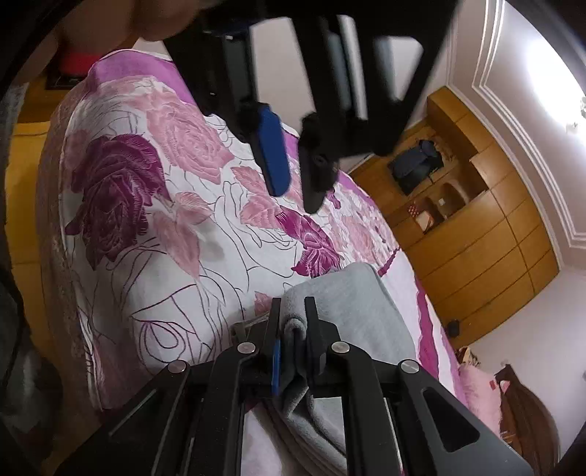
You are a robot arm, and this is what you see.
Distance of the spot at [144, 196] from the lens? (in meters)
0.105 meters.
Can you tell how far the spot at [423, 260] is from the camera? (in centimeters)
243.0 centimeters.
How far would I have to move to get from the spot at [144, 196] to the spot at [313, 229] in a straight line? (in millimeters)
196 millimeters.
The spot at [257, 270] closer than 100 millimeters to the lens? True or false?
False.
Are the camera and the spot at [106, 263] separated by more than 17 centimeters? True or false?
False.
